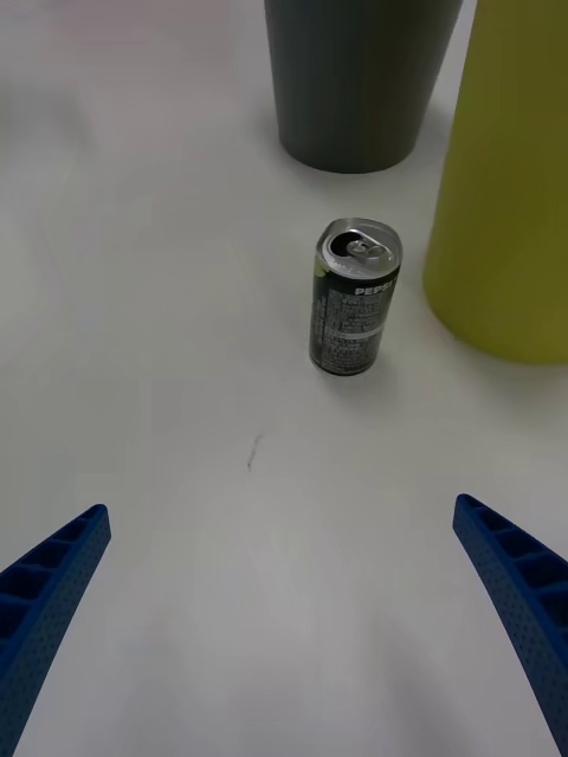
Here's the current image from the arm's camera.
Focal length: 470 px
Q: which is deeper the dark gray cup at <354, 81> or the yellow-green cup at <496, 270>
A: dark gray cup
